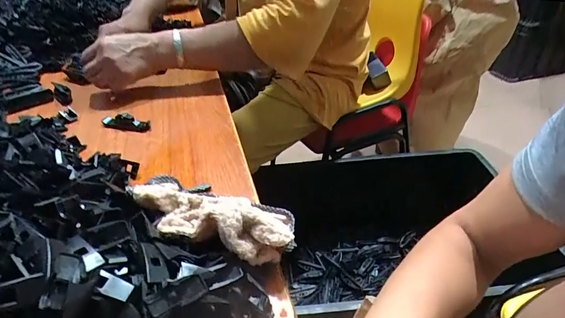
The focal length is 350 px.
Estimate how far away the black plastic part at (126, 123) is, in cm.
51.7
